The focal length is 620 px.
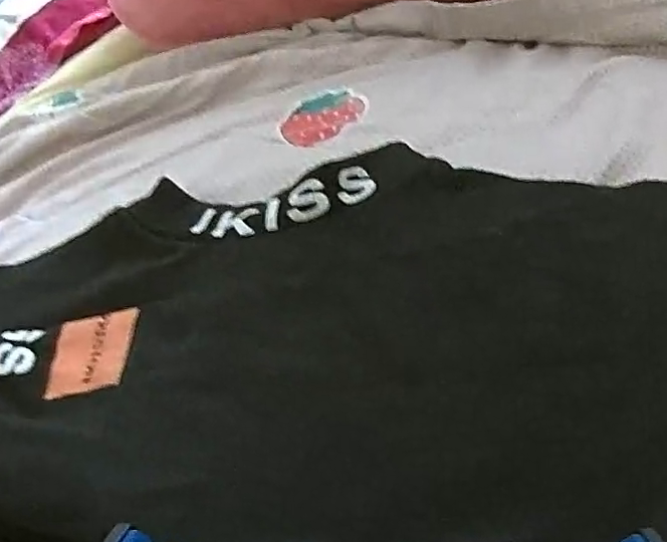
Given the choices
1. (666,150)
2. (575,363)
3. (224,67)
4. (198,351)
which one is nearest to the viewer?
(575,363)

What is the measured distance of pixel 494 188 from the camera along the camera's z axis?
0.867 feet

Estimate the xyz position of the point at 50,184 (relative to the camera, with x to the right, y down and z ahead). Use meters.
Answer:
(-0.220, -0.074, 0.445)

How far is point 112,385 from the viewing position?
0.778ft

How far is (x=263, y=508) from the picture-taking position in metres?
0.172

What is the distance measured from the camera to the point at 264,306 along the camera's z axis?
24.7 cm

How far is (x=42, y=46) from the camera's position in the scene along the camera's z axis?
0.830m

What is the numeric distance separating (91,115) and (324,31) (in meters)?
0.209

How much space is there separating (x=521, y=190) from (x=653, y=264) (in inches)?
3.02

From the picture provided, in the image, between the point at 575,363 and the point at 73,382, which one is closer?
the point at 575,363

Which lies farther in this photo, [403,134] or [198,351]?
[403,134]

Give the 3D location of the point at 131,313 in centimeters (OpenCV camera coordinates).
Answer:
(-9.3, 1.7, 27.2)

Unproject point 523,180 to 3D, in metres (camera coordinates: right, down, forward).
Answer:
(0.084, -0.043, 0.267)

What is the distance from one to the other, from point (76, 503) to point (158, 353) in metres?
0.081

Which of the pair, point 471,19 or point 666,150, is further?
point 471,19

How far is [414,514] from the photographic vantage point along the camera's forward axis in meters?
0.157

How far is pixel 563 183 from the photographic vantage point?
25.4 cm

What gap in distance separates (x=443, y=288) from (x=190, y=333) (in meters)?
0.103

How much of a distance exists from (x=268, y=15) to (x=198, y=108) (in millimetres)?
129

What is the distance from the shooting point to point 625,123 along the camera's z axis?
298mm

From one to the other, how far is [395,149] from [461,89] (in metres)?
0.098

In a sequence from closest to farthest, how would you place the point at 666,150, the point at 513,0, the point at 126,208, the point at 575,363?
the point at 575,363 < the point at 666,150 < the point at 126,208 < the point at 513,0

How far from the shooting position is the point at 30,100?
72.1cm
